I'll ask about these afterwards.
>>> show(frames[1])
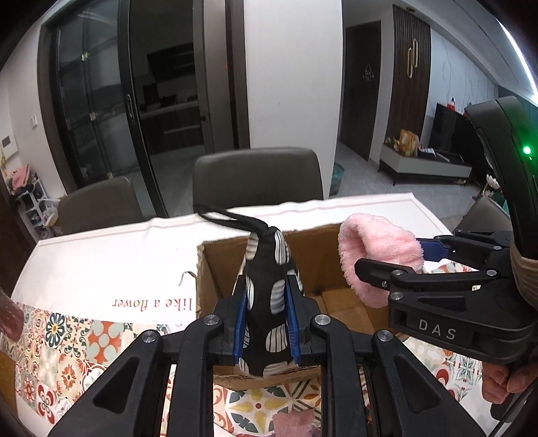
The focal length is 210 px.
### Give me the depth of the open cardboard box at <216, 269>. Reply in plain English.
Depth: 0.246 meters.

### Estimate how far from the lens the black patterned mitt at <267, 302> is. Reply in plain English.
Around 0.097 meters.

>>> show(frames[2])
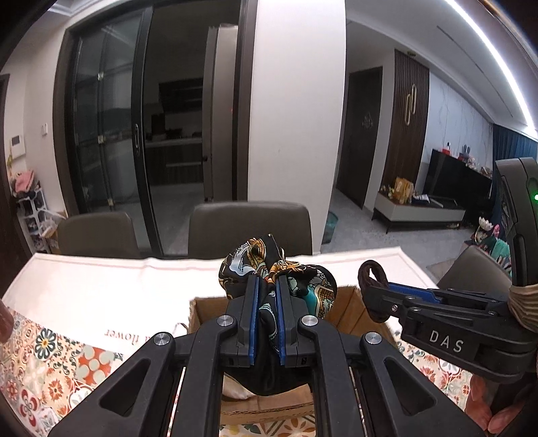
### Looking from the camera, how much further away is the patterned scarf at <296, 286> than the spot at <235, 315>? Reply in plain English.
Something like 0.032 meters.

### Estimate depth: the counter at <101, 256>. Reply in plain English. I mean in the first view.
I'd say 0.403 meters.

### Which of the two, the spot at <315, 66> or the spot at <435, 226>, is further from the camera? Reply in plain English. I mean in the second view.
The spot at <435, 226>.

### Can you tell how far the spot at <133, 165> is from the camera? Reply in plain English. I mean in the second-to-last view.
I'd estimate 1.248 meters.

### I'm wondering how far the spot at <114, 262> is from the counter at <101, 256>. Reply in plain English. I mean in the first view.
Close to 0.066 meters.

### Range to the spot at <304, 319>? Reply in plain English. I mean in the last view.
The spot at <304, 319> sits about 0.081 meters away.

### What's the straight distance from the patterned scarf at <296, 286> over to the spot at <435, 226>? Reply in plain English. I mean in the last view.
They're about 3.386 meters apart.

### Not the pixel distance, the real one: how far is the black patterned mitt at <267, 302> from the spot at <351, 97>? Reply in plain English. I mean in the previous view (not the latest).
Somewhere around 3.463 meters.

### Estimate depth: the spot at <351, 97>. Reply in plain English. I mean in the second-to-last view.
The depth is 2.536 meters.

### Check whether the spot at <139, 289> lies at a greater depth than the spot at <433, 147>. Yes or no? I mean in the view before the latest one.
no

